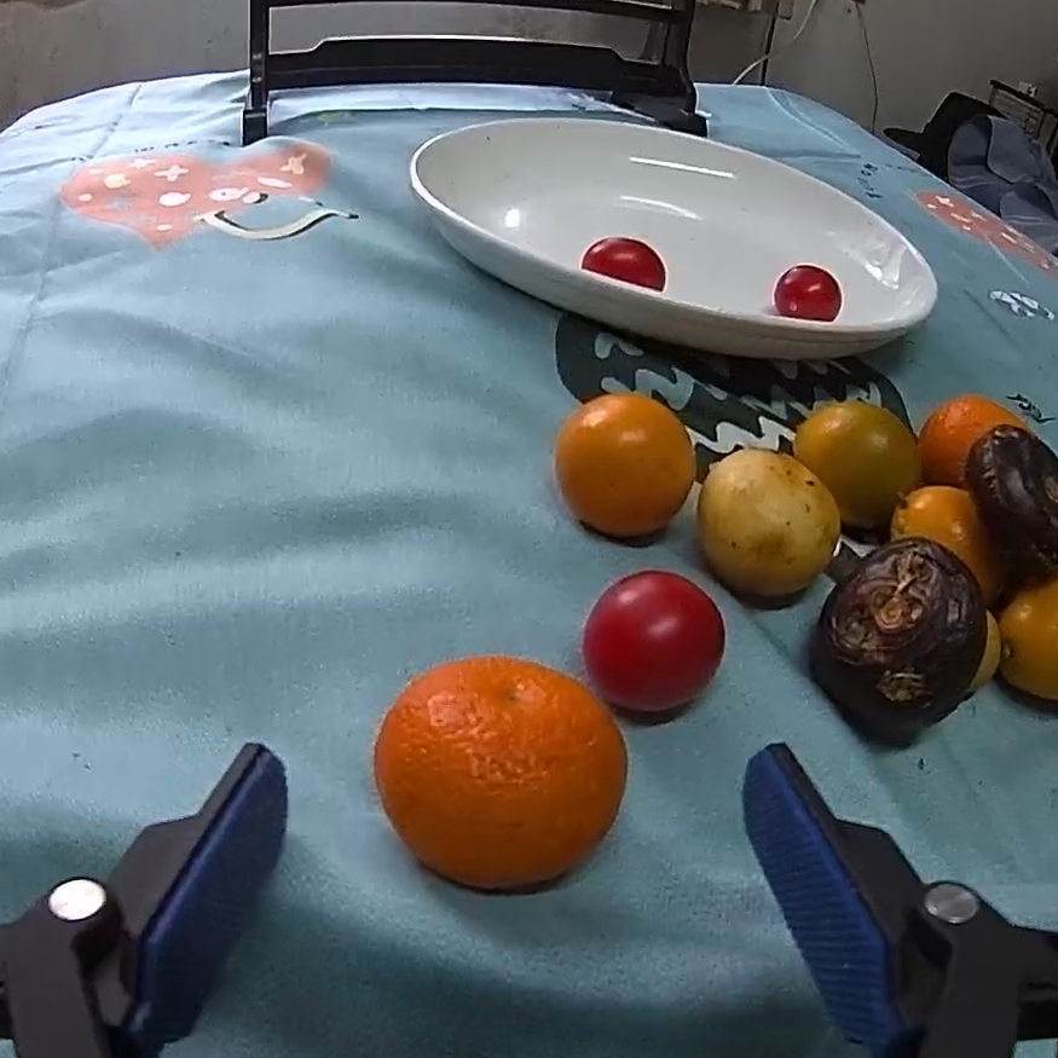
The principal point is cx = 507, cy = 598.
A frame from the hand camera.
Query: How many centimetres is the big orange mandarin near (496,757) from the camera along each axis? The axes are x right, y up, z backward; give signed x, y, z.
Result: (-0.3, -3.2, -11.6)
